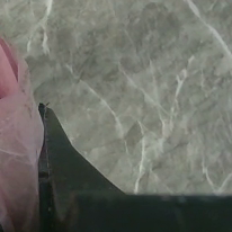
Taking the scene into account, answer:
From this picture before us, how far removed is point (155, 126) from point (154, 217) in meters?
0.388

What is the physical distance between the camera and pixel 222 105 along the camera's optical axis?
0.429 m

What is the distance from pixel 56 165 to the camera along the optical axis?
9.4 cm

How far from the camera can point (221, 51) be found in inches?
16.99

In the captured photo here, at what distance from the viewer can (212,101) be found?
0.428 metres

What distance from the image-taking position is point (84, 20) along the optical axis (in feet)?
1.383

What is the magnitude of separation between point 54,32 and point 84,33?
0.029 m

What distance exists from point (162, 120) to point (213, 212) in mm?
388

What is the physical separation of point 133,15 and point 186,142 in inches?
5.04

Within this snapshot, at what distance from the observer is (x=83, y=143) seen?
41.5 cm

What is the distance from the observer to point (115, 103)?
1.376 ft

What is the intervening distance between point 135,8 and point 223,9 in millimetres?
83

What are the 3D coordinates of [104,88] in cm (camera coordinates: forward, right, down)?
(41.9, -1.2, -2.6)

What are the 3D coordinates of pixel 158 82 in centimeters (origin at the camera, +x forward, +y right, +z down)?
(42.5, 3.8, -3.2)

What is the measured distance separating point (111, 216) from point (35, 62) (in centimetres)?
39.2

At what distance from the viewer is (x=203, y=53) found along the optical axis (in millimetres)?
430

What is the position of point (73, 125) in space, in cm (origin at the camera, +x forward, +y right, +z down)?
(41.5, -4.0, 0.9)

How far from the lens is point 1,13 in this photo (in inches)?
16.32
